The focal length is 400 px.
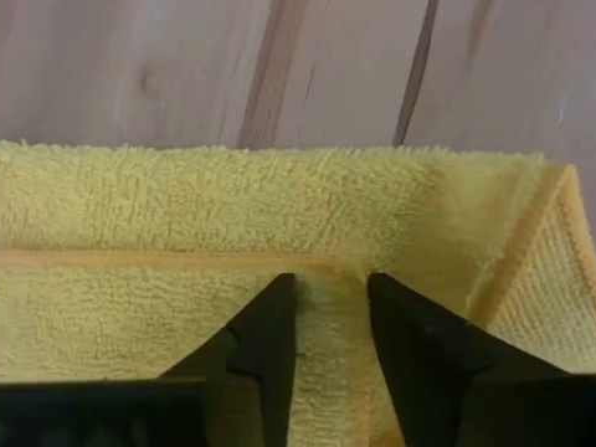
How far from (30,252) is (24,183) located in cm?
2.1

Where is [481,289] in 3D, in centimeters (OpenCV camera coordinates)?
(4.8, 1.8, 10.6)

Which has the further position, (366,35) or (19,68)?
(19,68)

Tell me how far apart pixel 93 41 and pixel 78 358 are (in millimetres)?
98

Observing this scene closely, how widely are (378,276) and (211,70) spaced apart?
0.076 meters

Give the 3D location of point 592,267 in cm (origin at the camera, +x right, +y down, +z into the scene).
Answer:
(7.4, 1.1, 9.9)

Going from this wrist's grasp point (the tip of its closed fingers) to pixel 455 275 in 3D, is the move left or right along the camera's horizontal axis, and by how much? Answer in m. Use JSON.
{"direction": "right", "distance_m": 0.030}

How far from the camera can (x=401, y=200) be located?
0.108 m

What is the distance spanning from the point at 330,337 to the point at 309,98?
2.62 inches

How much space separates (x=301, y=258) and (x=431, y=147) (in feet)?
0.152

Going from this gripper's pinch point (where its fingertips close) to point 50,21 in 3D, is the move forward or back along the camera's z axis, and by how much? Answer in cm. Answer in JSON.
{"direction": "forward", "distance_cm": 2.0}

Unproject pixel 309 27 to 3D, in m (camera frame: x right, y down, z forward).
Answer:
(0.003, -0.055, 0.113)

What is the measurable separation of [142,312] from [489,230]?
0.328 ft

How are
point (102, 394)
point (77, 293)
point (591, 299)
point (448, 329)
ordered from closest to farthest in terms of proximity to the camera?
point (102, 394), point (448, 329), point (591, 299), point (77, 293)

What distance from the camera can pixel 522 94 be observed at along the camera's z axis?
0.338ft

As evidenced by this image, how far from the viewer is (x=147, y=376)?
0.121 metres

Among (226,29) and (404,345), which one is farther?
(226,29)

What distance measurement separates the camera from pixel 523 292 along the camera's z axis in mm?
103

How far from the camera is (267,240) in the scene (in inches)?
4.47

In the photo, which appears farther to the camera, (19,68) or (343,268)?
(19,68)

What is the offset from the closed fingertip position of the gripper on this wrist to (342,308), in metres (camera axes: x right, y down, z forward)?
(0.000, 0.005, 0.001)

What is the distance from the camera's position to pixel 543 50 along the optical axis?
0.102 m

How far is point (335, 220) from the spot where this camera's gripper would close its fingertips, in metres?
0.019

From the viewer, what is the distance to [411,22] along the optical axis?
0.108 meters

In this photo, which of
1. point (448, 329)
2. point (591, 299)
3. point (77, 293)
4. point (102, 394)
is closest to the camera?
point (102, 394)

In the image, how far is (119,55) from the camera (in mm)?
124

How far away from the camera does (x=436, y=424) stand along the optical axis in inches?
2.71
